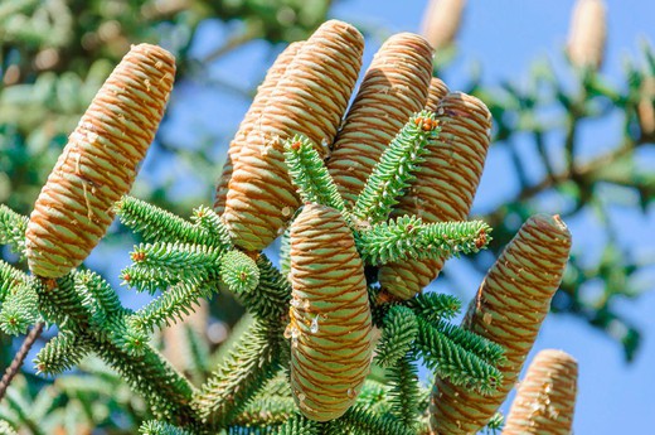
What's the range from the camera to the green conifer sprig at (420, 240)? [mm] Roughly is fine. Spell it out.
Seven hundred eighty-seven millimetres
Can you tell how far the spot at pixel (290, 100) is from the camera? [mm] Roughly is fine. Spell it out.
Eight hundred forty-three millimetres
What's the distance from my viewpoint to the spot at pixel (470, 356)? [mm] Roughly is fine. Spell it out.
Eight hundred four millimetres
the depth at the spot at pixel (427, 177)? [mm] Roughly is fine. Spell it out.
Eight hundred fifty-one millimetres
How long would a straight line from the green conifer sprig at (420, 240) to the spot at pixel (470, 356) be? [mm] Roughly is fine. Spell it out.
Sixty-six millimetres
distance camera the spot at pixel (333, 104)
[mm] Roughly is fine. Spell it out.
Eight hundred fifty-two millimetres
